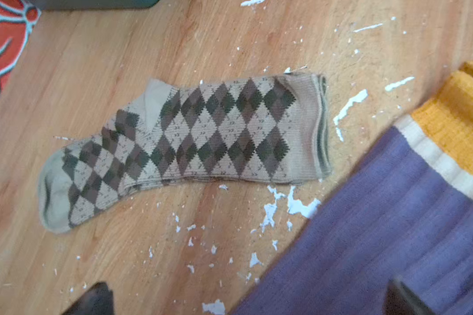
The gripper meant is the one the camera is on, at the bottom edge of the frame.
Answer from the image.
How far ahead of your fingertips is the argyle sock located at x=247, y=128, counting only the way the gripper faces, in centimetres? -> 15.7 cm
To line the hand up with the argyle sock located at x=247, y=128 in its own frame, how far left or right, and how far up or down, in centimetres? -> 0.6 cm right and 2.3 cm down
